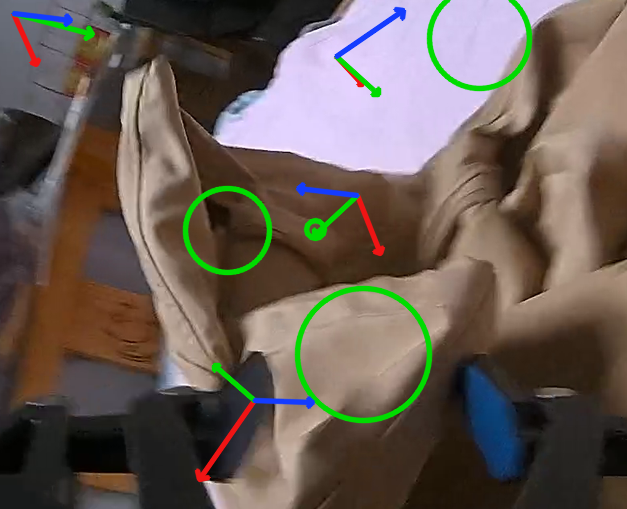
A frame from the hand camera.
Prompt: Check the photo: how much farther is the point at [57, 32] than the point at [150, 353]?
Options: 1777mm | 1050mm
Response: 1777mm

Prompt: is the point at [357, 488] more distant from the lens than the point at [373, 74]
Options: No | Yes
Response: No

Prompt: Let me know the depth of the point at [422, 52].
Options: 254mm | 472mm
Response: 472mm

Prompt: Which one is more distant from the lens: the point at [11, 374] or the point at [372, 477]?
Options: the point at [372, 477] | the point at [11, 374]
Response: the point at [11, 374]

